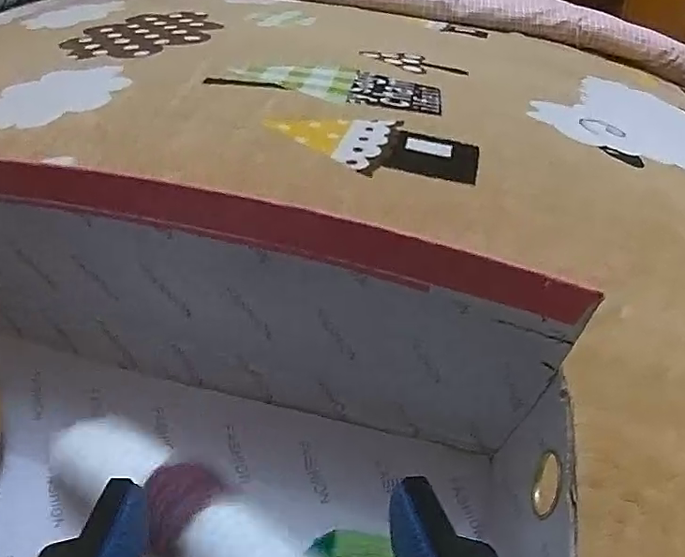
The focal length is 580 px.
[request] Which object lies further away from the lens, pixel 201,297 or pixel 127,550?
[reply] pixel 201,297
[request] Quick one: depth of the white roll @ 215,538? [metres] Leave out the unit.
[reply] 0.123
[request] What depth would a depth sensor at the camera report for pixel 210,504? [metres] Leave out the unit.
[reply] 0.132
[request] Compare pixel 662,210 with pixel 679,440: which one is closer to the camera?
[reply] pixel 679,440
